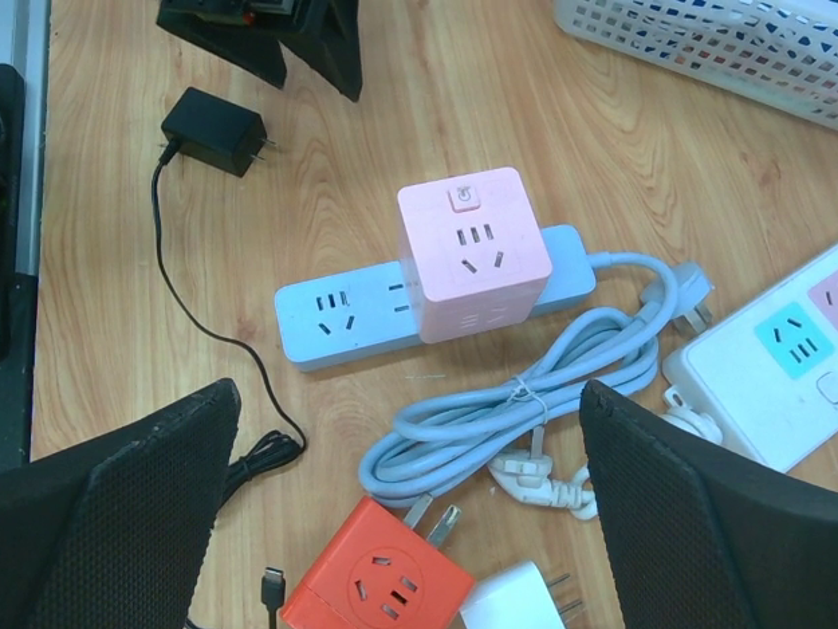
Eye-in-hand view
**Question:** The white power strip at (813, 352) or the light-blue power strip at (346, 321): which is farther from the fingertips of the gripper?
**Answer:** white power strip

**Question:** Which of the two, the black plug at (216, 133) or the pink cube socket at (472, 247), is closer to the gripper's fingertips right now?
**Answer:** pink cube socket

